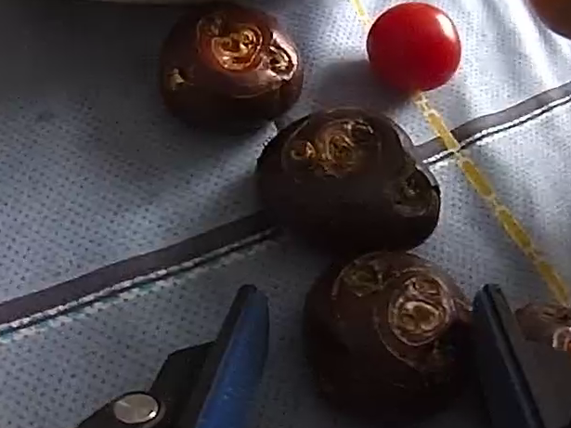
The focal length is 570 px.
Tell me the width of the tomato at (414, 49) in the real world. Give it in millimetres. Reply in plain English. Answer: A gripper closing on the tomato at (414, 49) needs an opening of about 31 mm.
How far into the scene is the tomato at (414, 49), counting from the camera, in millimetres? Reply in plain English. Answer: In camera coordinates, the tomato at (414, 49) has a depth of 178 mm.
